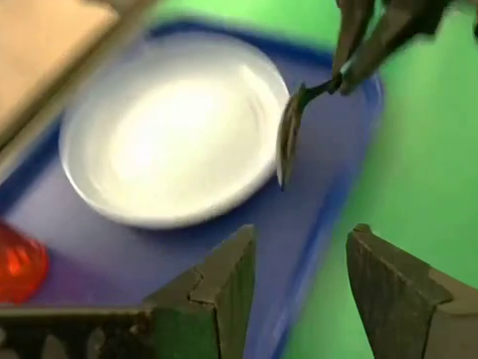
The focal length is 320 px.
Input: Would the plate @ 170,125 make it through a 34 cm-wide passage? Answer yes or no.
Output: Yes.
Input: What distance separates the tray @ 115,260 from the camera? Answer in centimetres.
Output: 32.2 cm.
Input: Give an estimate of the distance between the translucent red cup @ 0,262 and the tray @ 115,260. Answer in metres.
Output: 0.093 m.
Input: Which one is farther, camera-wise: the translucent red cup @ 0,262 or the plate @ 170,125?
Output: The plate.
